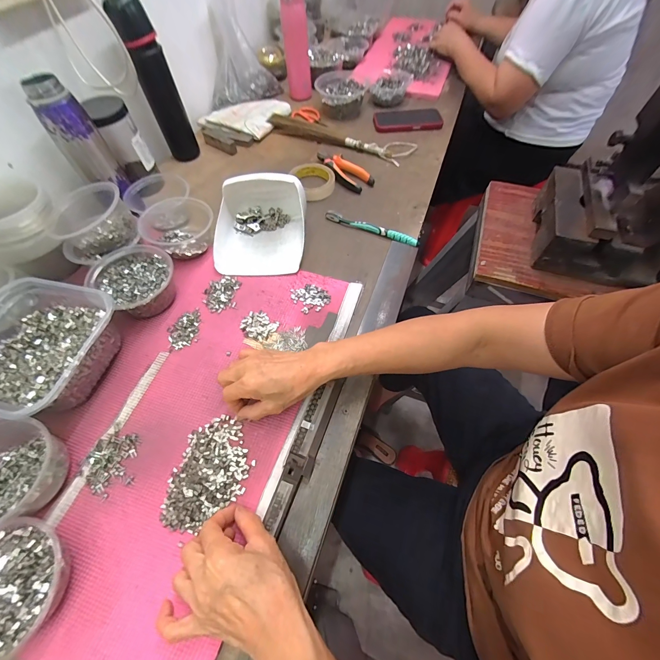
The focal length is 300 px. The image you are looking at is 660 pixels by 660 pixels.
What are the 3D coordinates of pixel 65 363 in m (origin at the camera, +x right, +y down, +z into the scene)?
(-0.321, 0.041, 0.368)

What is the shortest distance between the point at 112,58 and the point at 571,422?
0.838m

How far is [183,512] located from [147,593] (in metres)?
0.074

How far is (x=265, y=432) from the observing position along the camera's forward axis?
1.254 feet

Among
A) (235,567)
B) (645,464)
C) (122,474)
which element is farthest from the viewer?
(122,474)

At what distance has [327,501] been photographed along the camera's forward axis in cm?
35.2

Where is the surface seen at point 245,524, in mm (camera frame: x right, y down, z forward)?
(-86, 197, 308)

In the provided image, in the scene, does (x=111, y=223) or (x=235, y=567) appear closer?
(x=235, y=567)

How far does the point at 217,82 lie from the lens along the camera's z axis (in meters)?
0.795

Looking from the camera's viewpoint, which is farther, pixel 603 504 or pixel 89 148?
pixel 89 148

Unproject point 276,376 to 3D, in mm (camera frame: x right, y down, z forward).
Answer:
(-60, 52, 340)

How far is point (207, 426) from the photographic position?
38.4cm

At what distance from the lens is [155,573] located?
1.024 feet

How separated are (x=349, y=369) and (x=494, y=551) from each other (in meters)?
0.266

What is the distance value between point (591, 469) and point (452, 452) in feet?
1.155

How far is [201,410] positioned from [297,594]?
0.758ft

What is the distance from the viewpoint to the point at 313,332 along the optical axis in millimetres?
454

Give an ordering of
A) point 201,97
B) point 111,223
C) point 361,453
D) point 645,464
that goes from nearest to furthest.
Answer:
point 645,464, point 111,223, point 201,97, point 361,453

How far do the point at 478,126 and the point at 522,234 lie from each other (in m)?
0.567

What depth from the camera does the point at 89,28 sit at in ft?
1.596

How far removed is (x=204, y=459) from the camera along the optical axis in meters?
0.359

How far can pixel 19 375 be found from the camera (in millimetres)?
382

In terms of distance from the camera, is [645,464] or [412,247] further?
[412,247]
